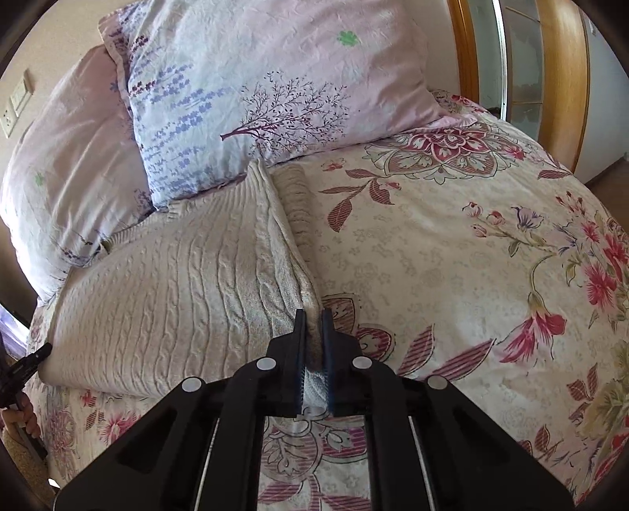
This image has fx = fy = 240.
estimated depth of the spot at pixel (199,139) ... 0.228 metres.
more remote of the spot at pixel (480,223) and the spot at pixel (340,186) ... The spot at pixel (340,186).
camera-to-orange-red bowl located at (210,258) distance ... Orange-red bowl not visible.
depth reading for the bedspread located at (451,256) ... 0.138 metres.
